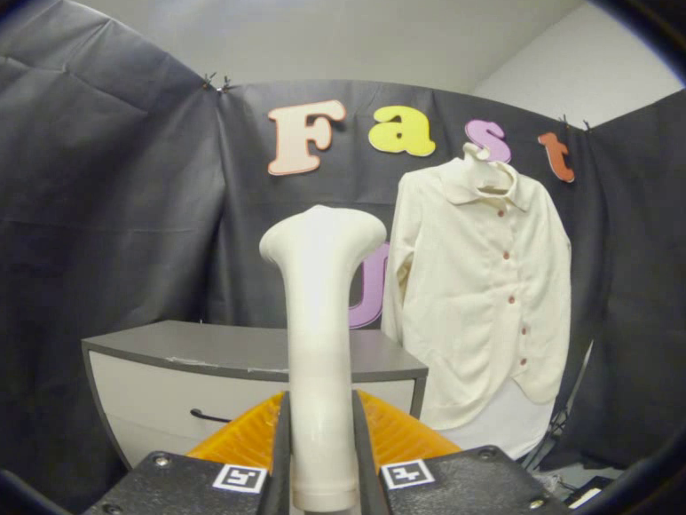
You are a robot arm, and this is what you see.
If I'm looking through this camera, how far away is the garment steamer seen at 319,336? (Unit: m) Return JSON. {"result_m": 0.143}
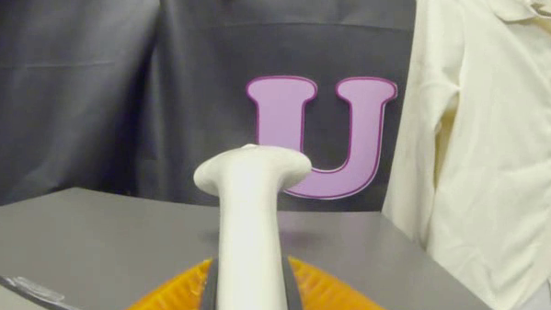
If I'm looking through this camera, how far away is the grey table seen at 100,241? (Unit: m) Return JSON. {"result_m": 0.271}
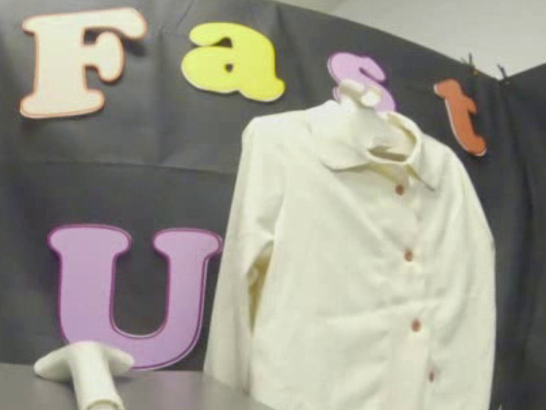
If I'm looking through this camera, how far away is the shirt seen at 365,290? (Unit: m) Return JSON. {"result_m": 0.539}
